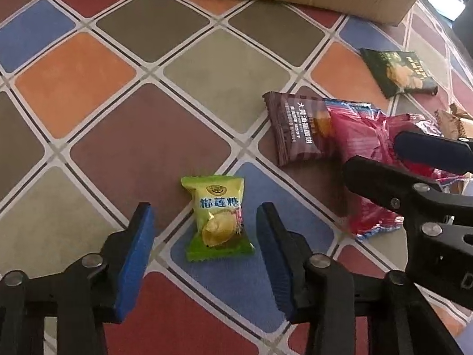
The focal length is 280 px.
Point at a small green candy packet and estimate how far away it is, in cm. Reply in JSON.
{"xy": [216, 219], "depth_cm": 11.6}
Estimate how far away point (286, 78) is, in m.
0.18
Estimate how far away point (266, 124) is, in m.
0.16
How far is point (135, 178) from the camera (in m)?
0.14
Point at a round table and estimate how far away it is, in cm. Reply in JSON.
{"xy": [29, 76], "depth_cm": 15.8}
